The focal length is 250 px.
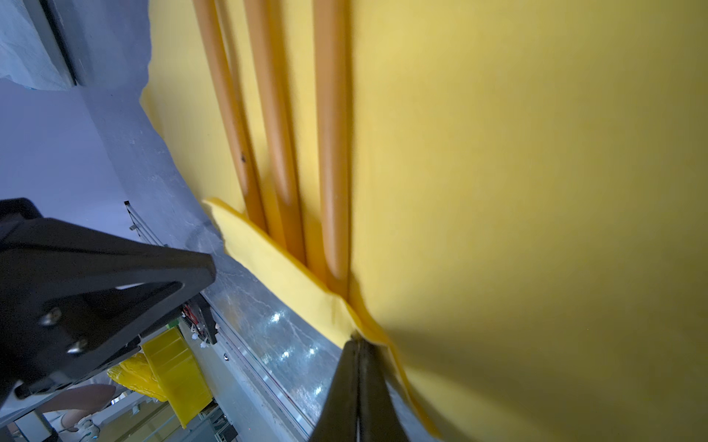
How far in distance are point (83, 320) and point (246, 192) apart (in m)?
0.111

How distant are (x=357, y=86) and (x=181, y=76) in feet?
0.322

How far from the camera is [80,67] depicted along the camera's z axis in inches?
12.52

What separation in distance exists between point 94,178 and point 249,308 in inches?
21.40

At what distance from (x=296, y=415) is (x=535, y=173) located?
24.1 cm

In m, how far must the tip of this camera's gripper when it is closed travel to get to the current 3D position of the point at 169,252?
0.113

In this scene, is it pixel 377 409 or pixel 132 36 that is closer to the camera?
pixel 377 409

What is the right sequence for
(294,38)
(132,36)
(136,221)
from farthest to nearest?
(136,221) → (132,36) → (294,38)

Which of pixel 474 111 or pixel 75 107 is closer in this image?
pixel 474 111

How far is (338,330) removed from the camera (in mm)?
96

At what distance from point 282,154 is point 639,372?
3.52 inches

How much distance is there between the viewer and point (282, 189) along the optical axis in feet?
0.274

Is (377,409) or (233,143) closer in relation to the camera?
(377,409)

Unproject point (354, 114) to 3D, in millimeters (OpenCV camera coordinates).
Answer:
(-1, -21, 57)

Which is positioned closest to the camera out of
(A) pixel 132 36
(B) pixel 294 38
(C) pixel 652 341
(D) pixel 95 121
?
(C) pixel 652 341

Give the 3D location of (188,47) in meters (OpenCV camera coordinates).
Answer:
(-0.066, -0.060, 0.096)

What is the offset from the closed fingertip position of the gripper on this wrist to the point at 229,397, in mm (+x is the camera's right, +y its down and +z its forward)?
(-235, 267, 361)

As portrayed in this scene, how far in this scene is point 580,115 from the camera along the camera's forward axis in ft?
0.115

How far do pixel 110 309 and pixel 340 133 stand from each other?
170 millimetres

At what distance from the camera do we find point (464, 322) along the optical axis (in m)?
0.060

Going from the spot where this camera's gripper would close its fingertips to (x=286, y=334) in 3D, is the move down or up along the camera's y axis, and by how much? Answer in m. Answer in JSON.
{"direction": "down", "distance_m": 0.019}

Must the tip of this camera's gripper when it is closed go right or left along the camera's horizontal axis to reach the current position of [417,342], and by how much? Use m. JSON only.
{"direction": "right", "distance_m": 0.019}

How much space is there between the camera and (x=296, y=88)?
66 mm

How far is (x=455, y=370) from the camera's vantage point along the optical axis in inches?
2.67

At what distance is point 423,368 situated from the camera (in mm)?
76

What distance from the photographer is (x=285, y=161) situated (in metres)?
0.078

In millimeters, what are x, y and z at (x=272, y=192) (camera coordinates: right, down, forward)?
(-33, -7, 95)
